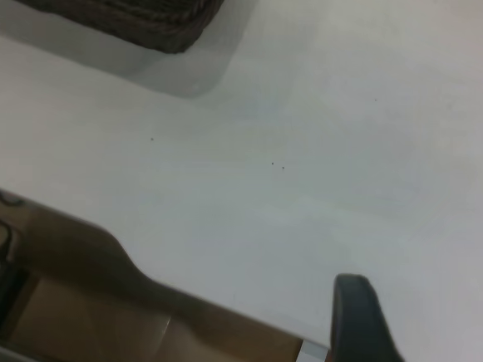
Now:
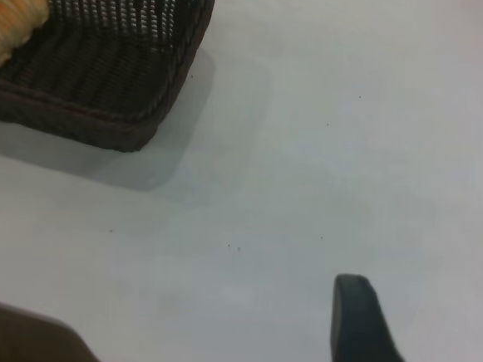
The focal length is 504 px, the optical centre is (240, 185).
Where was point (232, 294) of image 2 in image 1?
[271, 214]
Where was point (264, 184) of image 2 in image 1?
[315, 99]
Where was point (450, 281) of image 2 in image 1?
out of view
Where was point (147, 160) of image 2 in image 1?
[191, 64]
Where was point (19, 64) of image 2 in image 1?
out of view
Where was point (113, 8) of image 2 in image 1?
out of view
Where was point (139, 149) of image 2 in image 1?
[183, 51]
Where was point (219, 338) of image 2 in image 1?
[255, 256]
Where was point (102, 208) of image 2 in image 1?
[143, 114]
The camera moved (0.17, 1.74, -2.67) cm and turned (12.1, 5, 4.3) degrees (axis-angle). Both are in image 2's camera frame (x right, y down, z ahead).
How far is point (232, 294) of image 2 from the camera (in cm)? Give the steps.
In image 1: (271, 214)
Lens distortion: small
Corrected for the turn = (271, 214) rotated by (-12.1, -5, -4.3) degrees = (233, 323)
Shift in y = 323 - 294 = 29 px
Pixels from centre = 323 - 185 = 138 px
Depth = (focal length * move down - pixels from centre * move ahead) / shift = (504 * 1.74 - 138 * (-2.67)) / 29 = (876.96 - (-368.46)) / 29 = 1245.42 / 29 = 42.9 cm
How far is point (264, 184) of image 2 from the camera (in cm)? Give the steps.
In image 1: (315, 99)
Lens distortion: small
Corrected for the turn = (315, 99) rotated by (-12.1, -5, -4.3) degrees = (267, 203)
Shift in y = 203 - 184 = 19 px
Pixels from centre = 203 - 185 = 18 px
Depth = (focal length * move down - pixels from centre * move ahead) / shift = (504 * 1.74 - 18 * (-2.67)) / 19 = (876.96 - (-48.06)) / 19 = 925.02 / 19 = 48.7 cm
